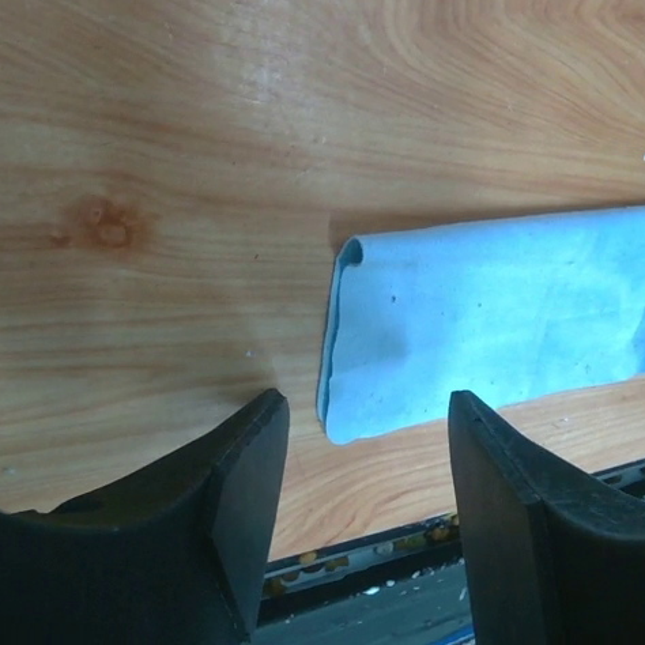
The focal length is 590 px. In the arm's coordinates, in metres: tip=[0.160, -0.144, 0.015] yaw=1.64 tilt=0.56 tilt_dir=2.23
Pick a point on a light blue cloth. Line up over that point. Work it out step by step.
Light blue cloth: at (509, 308)
Where the gripper would land: (349, 375)
Error right in the image ≈ 0.050 m
Error up in the image ≈ 0.010 m
Image right, in the arm's axes = (cos(yaw), sin(yaw)) = (cos(1.64), sin(1.64)) = (-0.069, 0.998)
Image up, in the arm's axes = (-sin(yaw), cos(yaw)) = (-0.998, -0.069)
Move = error right × image right + error up × image up = 0.050 × (-0.069, 0.998) + 0.010 × (-0.998, -0.069) = (-0.013, 0.049) m
New position = tip + move = (0.160, -0.144) + (-0.013, 0.049) = (0.147, -0.095) m
Distance to move = √((-0.013)² + 0.049²) = 0.051 m
Lined up before moving (within 0.02 m)? 0.051 ≥ 0.02, so no
